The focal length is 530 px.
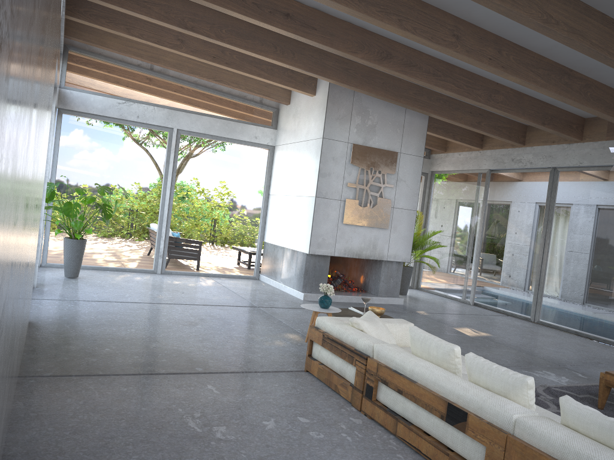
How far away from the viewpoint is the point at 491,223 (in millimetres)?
10499

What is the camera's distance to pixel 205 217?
33.2 ft

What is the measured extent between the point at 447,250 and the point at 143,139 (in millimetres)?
6605

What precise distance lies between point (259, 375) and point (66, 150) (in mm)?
6357

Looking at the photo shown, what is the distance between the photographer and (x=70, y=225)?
26.8 ft

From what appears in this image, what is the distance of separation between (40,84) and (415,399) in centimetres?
279

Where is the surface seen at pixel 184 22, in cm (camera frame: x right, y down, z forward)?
(-161, -273, 699)

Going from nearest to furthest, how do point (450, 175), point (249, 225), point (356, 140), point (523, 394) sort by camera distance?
point (523, 394) < point (356, 140) < point (249, 225) < point (450, 175)

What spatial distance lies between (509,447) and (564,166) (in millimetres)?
7410

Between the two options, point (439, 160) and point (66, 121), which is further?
point (439, 160)

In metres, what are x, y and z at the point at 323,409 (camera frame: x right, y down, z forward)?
(0.12, 1.32, 3.91)

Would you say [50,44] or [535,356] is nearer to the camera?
[50,44]

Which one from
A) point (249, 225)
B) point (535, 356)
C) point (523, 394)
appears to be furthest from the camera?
point (249, 225)

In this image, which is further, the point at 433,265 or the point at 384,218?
the point at 433,265

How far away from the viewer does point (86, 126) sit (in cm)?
912

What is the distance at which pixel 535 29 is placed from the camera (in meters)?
5.06

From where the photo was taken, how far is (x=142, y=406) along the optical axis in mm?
3557

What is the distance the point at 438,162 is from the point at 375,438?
9.28 metres

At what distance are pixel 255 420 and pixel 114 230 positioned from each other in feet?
22.2

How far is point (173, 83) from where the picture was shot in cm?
967

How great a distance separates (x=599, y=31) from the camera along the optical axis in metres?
5.28

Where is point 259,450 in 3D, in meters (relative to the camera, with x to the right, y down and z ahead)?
(-0.28, 1.30, 3.13)

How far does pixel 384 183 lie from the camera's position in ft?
30.1
